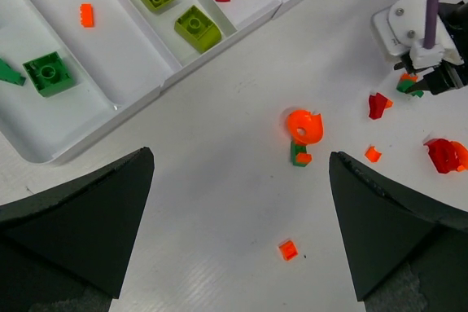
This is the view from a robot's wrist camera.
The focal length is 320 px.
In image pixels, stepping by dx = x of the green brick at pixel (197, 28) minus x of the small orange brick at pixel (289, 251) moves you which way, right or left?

Left

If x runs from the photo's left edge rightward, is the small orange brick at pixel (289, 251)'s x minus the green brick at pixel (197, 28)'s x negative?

No

